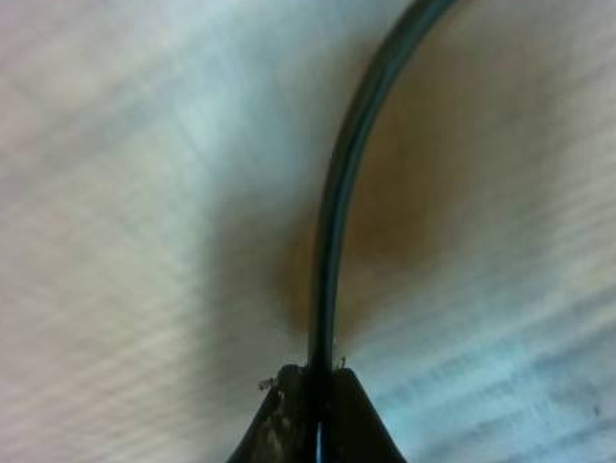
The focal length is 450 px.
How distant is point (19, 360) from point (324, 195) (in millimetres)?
92

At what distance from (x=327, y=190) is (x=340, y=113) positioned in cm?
1.6

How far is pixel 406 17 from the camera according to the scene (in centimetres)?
8.4

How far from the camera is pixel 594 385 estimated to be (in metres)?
0.101

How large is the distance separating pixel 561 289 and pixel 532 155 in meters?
0.031

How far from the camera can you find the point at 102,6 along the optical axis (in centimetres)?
9.1

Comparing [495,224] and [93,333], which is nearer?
[495,224]

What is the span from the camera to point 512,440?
108 mm

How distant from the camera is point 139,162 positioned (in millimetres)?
100

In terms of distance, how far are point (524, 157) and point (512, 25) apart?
0.026m

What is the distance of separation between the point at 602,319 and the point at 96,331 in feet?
0.395

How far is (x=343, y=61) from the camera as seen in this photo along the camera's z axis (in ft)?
0.289

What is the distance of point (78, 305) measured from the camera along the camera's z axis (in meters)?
0.112

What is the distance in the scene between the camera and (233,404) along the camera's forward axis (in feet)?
0.378

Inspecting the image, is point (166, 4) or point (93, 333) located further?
point (93, 333)

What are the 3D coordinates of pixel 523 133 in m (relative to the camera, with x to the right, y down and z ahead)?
(0.044, -0.020, 0.088)

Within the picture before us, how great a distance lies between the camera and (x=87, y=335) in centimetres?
11.5

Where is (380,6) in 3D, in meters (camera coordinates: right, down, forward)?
(0.014, -0.043, 0.084)

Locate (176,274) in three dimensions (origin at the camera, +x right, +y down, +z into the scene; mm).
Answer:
(-31, 10, 106)
